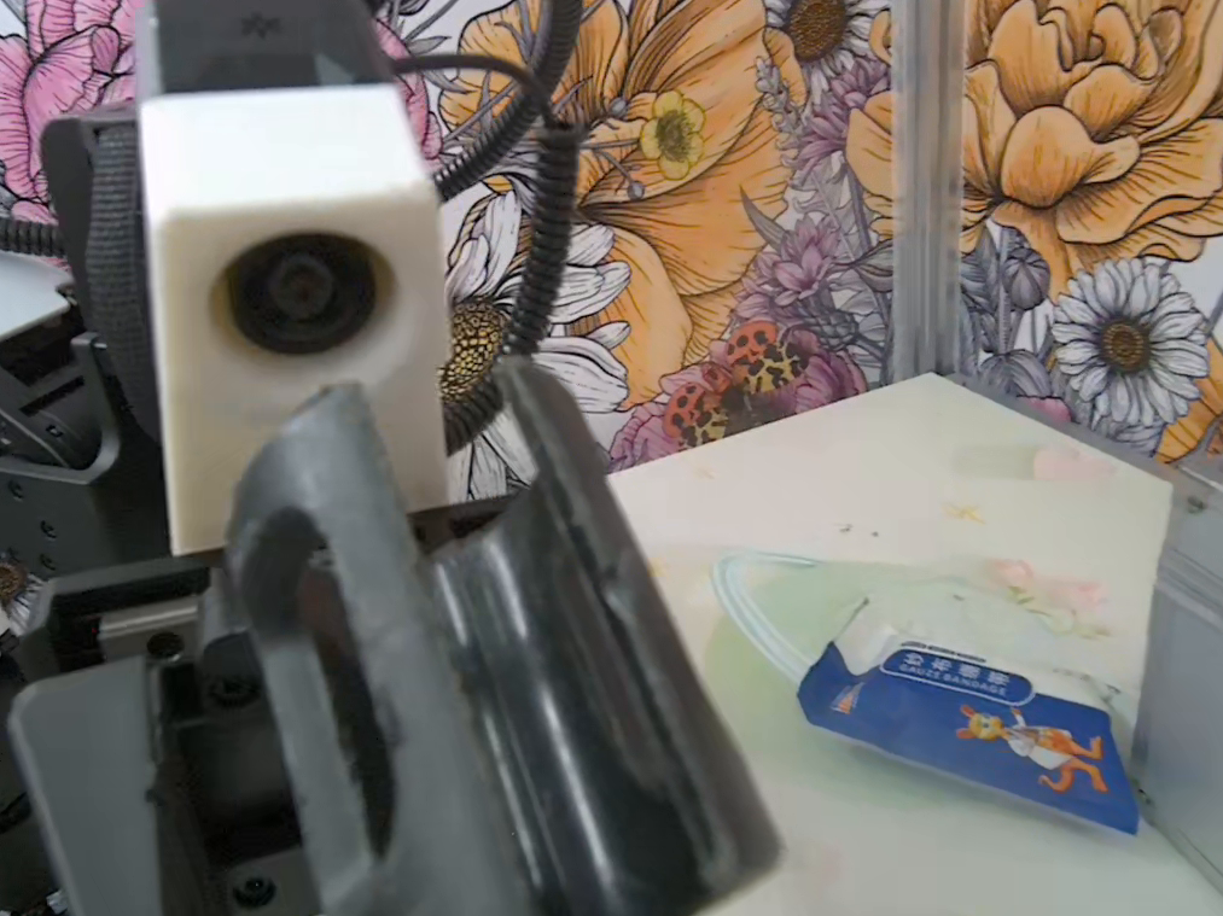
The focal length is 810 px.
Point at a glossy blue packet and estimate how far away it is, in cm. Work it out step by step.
Position in the image: (918, 700)
Opposite edges: (962, 777), (998, 669)
Span in pixels = sqrt((998 - 962)^2 + (777 - 669)^2) = 114 px
Real span ≈ 5.4 cm
Depth = focal length * real span / span in pixels = 810 * 5.4 / 114 = 38.4 cm
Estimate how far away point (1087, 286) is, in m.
0.607
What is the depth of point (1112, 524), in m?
0.521
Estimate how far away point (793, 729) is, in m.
0.442
